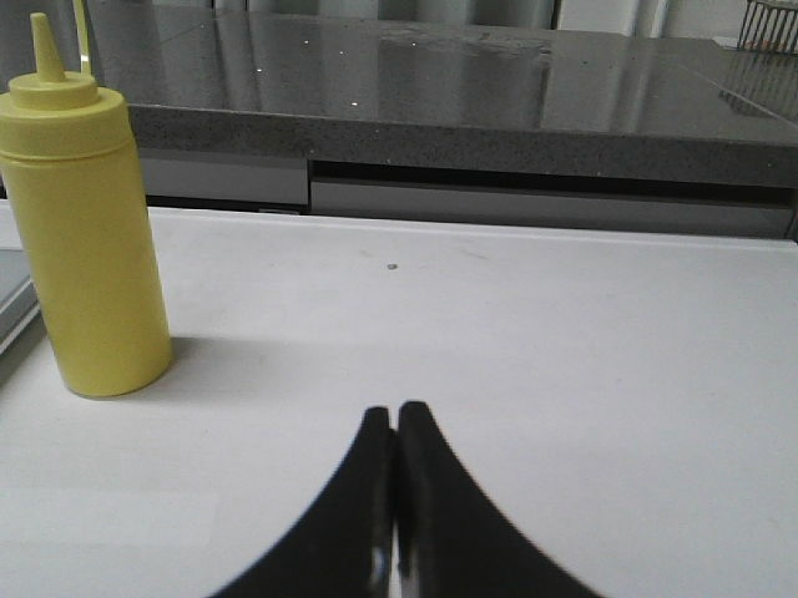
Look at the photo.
Along where the gripper points, the separation between its tips and the bottle at (70,168) is 19 cm.
Pointing the fingers straight at the bottle at (70,168) calls for a shift of 16 cm to the left and 2 cm up.
